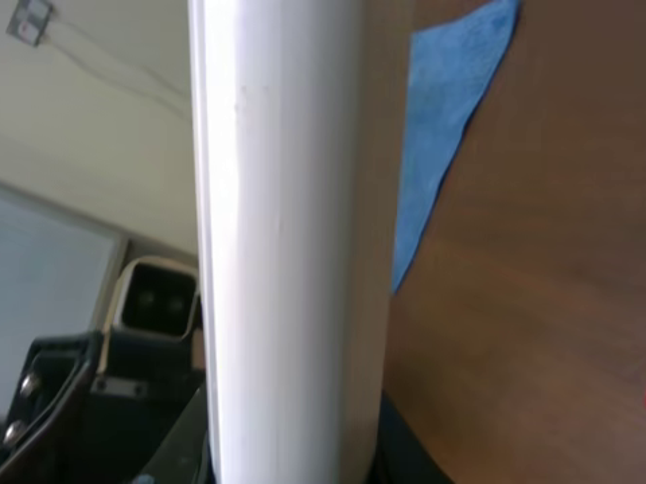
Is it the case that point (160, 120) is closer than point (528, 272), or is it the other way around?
point (528, 272)

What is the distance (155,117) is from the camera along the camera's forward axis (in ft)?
5.213

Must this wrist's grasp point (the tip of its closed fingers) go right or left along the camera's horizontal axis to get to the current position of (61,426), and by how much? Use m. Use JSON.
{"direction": "left", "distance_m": 0.094}

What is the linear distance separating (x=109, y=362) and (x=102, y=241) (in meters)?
1.461

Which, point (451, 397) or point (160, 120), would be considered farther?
point (160, 120)

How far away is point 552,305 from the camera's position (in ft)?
1.007

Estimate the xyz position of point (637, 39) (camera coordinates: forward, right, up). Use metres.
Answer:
(0.329, 0.220, 0.142)

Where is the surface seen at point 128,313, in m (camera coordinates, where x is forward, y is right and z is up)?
(0.238, -0.109, -0.040)

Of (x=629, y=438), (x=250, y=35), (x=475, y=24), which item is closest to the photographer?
(x=250, y=35)

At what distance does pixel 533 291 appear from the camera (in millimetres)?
322

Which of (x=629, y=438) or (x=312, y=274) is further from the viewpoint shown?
(x=629, y=438)

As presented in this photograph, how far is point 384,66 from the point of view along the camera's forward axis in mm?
52

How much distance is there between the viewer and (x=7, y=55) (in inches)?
52.88

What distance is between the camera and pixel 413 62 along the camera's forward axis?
21.52 inches

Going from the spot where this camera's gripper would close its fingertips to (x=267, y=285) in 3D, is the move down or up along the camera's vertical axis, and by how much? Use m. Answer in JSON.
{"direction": "up", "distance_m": 0.026}

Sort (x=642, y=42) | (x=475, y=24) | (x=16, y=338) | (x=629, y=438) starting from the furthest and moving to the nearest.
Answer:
(x=16, y=338)
(x=475, y=24)
(x=642, y=42)
(x=629, y=438)

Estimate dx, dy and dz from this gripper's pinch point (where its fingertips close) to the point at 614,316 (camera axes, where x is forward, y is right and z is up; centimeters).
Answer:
(17.7, 18.1, -1.3)

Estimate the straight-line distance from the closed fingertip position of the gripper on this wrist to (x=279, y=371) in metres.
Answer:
0.045

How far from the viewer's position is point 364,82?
0.051 m

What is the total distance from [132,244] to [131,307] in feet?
4.999

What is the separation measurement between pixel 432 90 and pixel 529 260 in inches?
9.60

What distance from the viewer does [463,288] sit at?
370mm

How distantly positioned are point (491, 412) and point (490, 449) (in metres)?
0.024

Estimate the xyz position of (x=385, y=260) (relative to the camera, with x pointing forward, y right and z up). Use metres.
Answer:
(0.062, 0.008, -0.003)

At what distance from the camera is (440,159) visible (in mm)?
445

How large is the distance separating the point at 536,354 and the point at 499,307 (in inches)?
1.74

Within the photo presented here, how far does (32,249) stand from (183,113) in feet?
2.341
